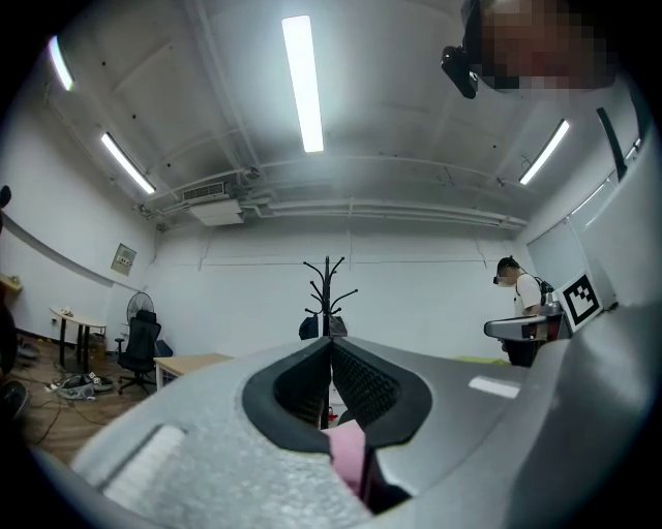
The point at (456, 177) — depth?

Depth: 91.7 in.

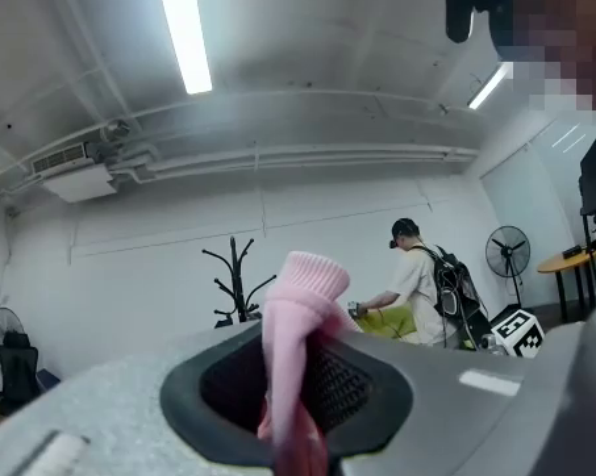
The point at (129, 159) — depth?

Depth: 64.0 in.

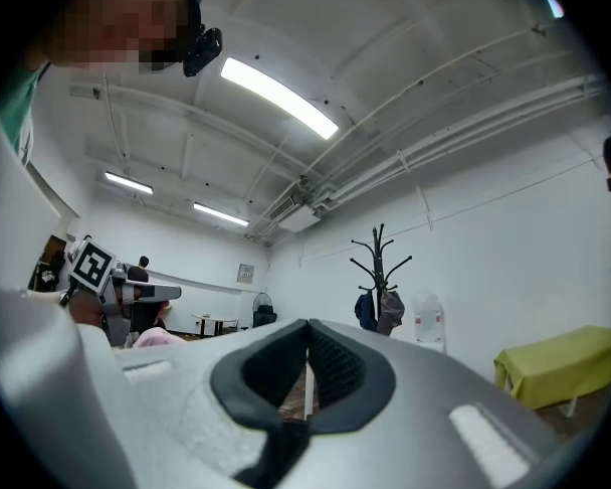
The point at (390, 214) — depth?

Depth: 80.5 in.

